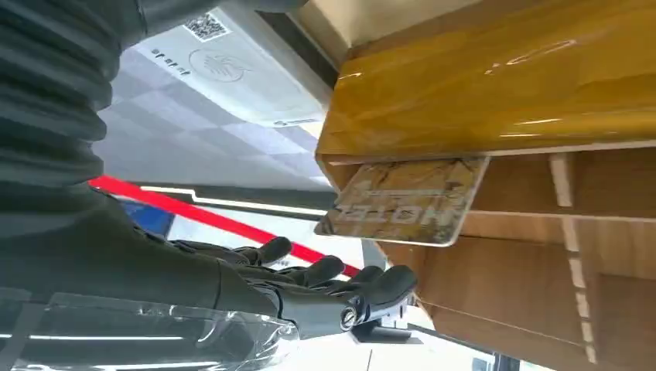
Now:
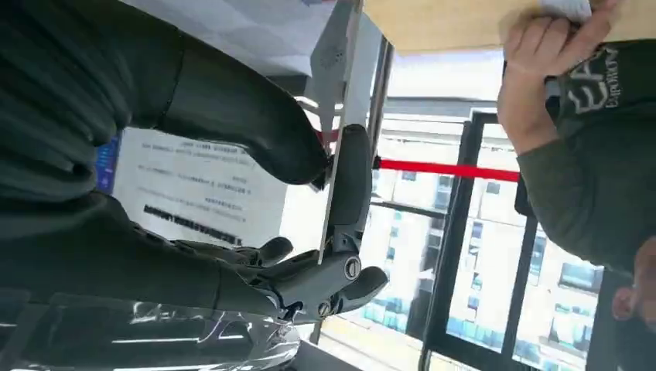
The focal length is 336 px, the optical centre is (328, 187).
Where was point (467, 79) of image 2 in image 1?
hidden
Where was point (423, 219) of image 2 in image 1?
[468, 352]
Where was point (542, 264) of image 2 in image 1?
out of view
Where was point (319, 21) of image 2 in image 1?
hidden
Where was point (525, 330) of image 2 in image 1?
out of view
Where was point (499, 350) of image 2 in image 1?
out of view
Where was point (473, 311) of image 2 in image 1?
out of view
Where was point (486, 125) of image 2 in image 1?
hidden
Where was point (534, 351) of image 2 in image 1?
out of view
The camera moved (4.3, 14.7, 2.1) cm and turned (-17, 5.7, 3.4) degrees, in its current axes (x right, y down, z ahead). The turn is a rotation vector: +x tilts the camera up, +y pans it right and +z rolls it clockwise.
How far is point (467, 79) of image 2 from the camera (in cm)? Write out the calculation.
Match in image 1: hidden, so can't triangulate
Estimated depth ≈ 255.7 cm
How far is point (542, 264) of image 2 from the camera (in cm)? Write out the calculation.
Match in image 1: out of view, so can't triangulate
Estimated depth ≈ 289.0 cm
